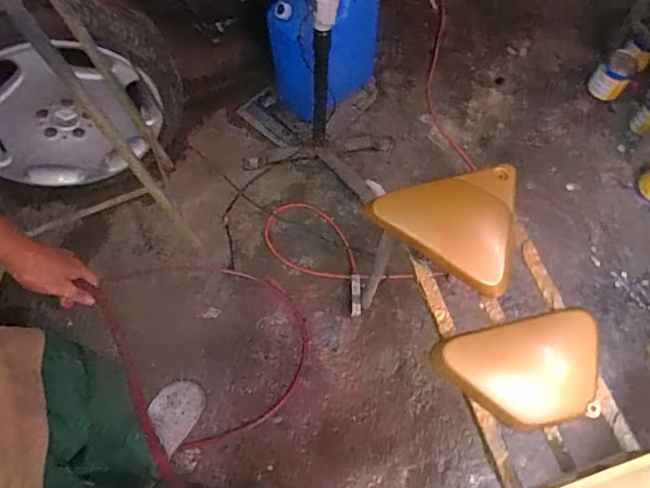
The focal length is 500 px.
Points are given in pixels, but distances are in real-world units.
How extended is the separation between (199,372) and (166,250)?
0.347 m

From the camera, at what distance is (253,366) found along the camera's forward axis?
1329 mm

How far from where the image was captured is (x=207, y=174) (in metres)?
1.463

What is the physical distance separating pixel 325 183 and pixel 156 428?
0.782 metres

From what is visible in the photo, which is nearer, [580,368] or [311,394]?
[580,368]

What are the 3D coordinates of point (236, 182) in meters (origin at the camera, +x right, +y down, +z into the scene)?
(-0.260, -0.181, 1.493)

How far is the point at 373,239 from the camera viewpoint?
145.8 cm

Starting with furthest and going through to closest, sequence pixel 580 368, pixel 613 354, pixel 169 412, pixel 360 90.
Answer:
pixel 360 90 > pixel 613 354 > pixel 169 412 > pixel 580 368

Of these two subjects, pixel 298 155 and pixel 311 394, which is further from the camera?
pixel 298 155

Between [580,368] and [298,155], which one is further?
[298,155]

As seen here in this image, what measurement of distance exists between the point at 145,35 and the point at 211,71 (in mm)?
214

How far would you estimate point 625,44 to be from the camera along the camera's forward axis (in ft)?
5.057

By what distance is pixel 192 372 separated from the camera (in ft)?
4.371

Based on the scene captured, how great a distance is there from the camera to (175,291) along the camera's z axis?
54.97 inches

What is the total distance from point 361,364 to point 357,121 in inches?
30.54

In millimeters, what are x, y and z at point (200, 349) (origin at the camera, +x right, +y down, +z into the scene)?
(-333, 283, 1354)

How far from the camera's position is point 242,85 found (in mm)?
1427

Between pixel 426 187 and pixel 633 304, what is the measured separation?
830 millimetres

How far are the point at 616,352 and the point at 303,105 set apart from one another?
1.093 meters

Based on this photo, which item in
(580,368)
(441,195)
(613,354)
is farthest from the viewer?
(613,354)

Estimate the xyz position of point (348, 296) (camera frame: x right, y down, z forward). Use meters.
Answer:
(0.065, 0.142, 1.374)

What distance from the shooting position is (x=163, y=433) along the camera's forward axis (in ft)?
3.931

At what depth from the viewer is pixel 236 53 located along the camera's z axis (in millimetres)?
1419
